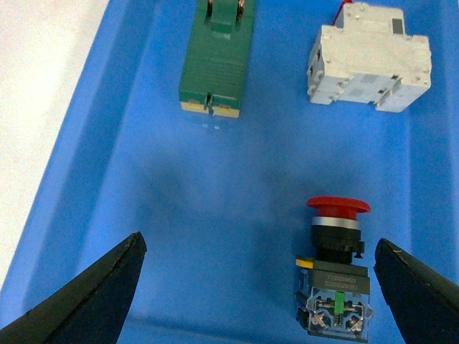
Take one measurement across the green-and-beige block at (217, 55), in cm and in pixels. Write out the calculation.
Physical size ~ 4.3 cm
Edges: (187, 50), (247, 60)
Size in pixels = sqrt((247 - 187)**2 + (60 - 50)**2) = 61 px
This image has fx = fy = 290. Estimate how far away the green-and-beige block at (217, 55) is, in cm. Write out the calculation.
Depth = focal length * physical size / size in pixels = 290 * 4.3 / 61 = 20.4 cm
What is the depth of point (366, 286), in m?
0.153
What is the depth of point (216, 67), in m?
0.197
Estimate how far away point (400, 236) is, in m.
0.196
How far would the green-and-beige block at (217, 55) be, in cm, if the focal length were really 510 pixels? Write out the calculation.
Depth = focal length * physical size / size in pixels = 510 * 4.3 / 61 = 36.0 cm
